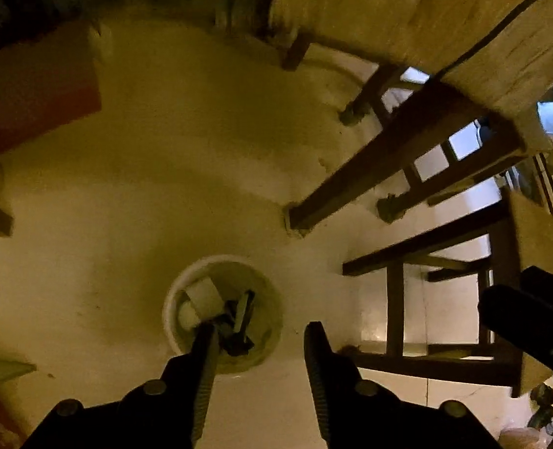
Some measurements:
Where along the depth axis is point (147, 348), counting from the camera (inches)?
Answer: 18.6 in
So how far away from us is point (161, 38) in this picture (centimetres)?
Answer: 68.4 cm
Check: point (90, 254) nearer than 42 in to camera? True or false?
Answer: True
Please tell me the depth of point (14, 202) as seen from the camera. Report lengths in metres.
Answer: 0.452 m
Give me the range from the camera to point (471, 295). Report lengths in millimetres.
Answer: 813 mm
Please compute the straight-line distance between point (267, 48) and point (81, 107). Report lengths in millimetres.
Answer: 545 mm
